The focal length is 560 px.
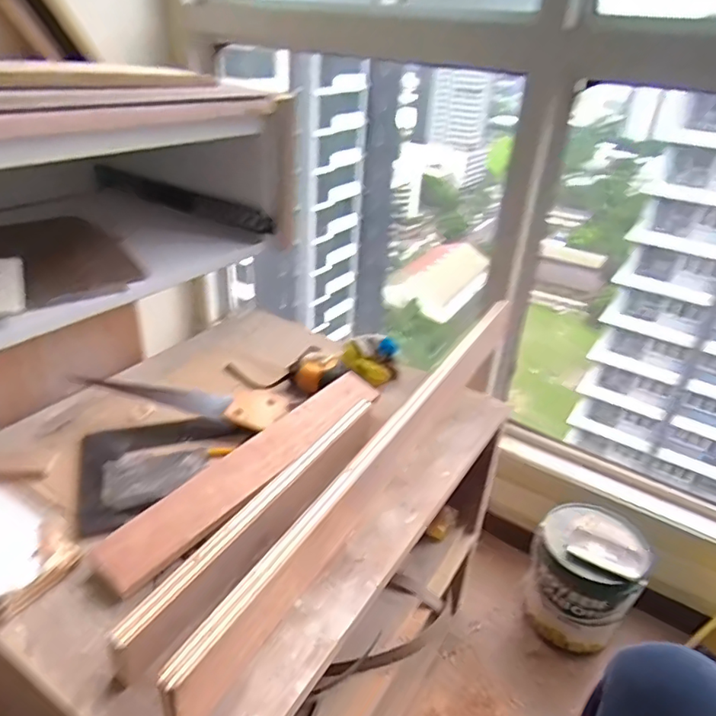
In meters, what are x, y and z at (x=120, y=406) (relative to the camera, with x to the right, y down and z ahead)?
(-0.313, 0.064, 0.733)

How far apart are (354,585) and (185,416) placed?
0.305m

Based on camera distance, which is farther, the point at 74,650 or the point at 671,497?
the point at 671,497

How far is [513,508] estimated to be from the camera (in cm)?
115.2

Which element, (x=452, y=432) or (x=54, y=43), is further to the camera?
(x=54, y=43)

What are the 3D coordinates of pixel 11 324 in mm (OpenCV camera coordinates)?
(-410, -40, 656)

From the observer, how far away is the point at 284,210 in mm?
1058

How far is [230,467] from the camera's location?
0.620m

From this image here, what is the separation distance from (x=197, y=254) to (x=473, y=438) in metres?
0.612

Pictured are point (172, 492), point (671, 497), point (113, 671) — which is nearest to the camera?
point (113, 671)

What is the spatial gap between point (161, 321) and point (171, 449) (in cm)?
91.5

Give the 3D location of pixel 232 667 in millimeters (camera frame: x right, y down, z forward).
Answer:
(-103, 254, 455)

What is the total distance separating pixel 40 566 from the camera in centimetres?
51.1

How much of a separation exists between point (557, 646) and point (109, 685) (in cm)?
82.4

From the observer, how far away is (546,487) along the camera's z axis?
1.114 meters

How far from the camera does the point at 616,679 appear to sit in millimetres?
489

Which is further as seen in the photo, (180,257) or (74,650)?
(180,257)

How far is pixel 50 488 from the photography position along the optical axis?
61.0cm

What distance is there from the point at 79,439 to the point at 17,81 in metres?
0.487

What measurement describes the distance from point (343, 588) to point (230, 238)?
658 millimetres

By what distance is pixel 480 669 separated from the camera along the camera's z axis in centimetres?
96.2

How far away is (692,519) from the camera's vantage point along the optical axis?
1.008 metres

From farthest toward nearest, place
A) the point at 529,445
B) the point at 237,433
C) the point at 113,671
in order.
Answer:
the point at 529,445
the point at 237,433
the point at 113,671
